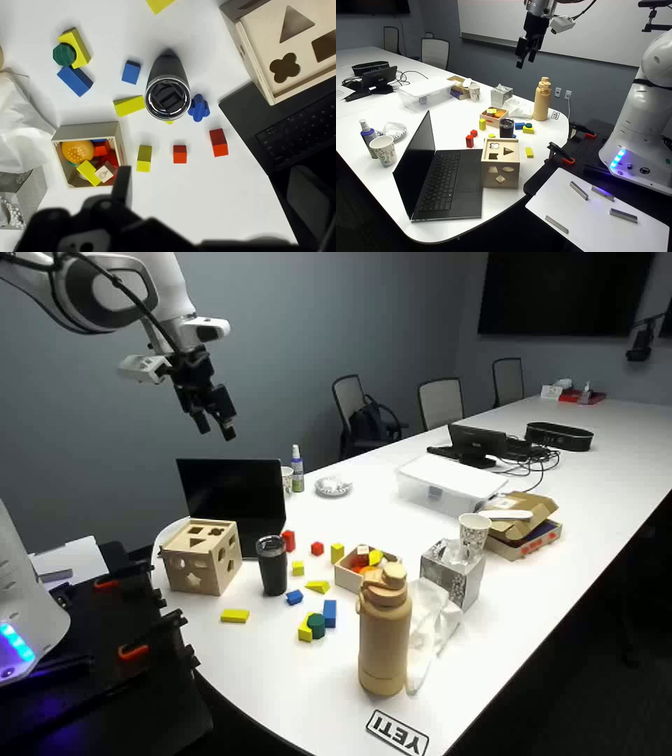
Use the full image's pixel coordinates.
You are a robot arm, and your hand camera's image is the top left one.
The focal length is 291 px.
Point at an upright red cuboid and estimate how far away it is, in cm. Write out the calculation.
Position in the image: (219, 143)
Edges: (216, 129), (221, 156)
Apparent size = √((221 - 216)² + (156 - 129)²) = 27 px
Physical size ≈ 6.0 cm
Distance = focal length × physical size / apparent size = 291 × 6.0 / 27 = 64.7 cm
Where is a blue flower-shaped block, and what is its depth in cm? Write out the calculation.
Position in the image: (198, 107)
Edges: (190, 115), (206, 101)
Apparent size = √((206 - 190)² + (115 - 101)²) = 21 px
Physical size ≈ 4.1 cm
Distance = focal length × physical size / apparent size = 291 × 4.1 / 21 = 56.8 cm
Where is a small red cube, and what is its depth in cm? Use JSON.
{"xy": [180, 154], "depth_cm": 63.3}
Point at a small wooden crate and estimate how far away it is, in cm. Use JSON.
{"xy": [86, 130], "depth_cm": 60.4}
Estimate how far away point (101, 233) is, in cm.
11.1
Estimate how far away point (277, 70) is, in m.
0.424
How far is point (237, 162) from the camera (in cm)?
67.5
